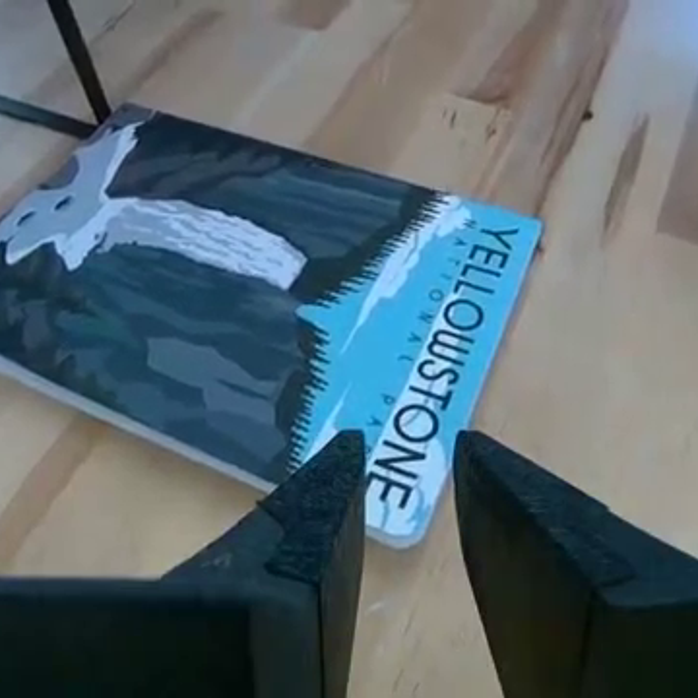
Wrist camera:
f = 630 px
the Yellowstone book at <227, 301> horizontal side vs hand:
Left
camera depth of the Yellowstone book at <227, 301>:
245 mm
